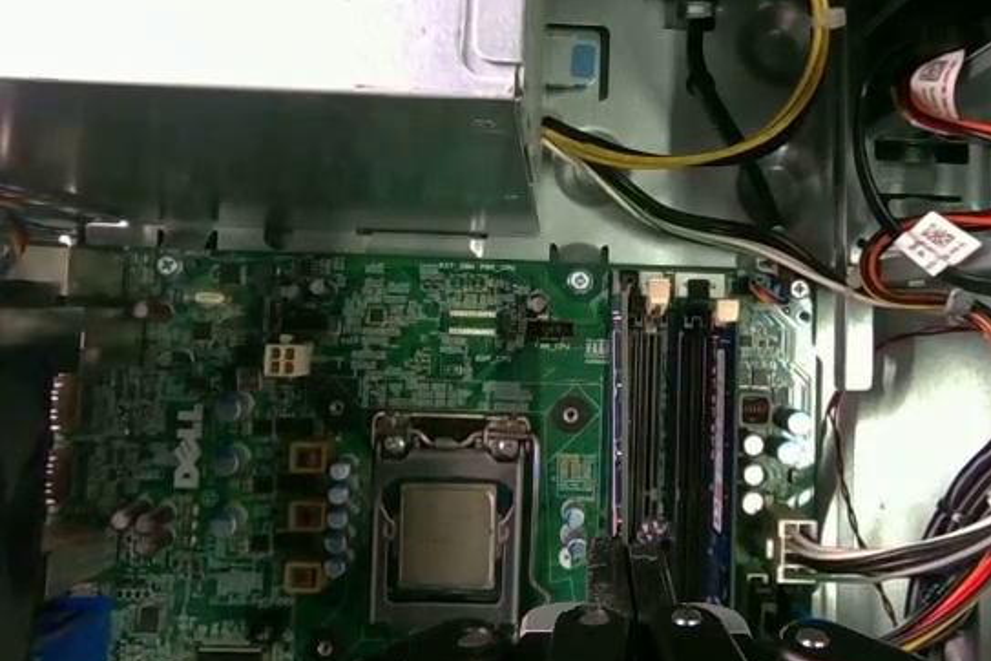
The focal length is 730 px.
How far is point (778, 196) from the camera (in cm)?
25.2
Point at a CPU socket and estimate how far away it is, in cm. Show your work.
Position in the image: (451, 470)
Opposite edges: (375, 521), (521, 523)
Size in pixels = √((521 - 375)² + (523 - 521)²) = 146 px
Real size ≈ 4.5 cm
Depth = focal length × real size / size in pixels = 730 × 4.5 / 146 = 22.5 cm
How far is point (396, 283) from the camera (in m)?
0.235
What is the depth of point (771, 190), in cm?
25.2
